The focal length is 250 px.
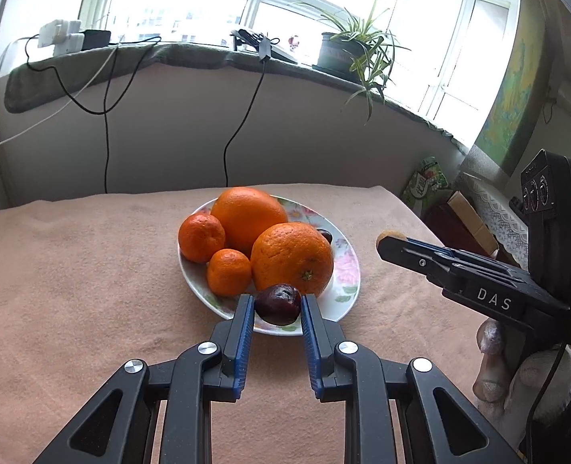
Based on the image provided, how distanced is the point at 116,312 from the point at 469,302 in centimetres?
25.1

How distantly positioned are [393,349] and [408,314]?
0.189 ft

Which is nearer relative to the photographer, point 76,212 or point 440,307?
point 76,212

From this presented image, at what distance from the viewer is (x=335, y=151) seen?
58.3 centimetres

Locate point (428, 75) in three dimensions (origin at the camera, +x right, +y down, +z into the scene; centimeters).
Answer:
(116.8, -127.1, 144.7)

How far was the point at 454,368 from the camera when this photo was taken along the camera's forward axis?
204 mm

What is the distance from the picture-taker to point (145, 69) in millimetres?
279

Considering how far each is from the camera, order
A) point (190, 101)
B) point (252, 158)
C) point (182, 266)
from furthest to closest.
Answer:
point (252, 158) > point (190, 101) > point (182, 266)

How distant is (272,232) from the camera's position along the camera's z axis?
0.192 meters

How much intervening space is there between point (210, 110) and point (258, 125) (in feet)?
0.333

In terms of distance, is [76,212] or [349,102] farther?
[349,102]

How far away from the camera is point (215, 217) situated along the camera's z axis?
21.8 cm

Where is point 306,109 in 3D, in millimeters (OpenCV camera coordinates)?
(45, -257, 469)

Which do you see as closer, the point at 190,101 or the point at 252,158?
the point at 190,101

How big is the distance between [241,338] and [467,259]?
0.180 meters

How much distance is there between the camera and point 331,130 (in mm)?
534

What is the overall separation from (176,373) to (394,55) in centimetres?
68.5

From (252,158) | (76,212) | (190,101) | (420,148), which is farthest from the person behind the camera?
(420,148)

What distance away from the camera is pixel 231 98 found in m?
0.385

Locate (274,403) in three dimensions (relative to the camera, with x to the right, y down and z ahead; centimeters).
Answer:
(-0.7, 12.5, 14.8)

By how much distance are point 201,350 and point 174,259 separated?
0.171 metres

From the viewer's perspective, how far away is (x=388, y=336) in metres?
0.220

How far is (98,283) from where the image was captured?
175mm
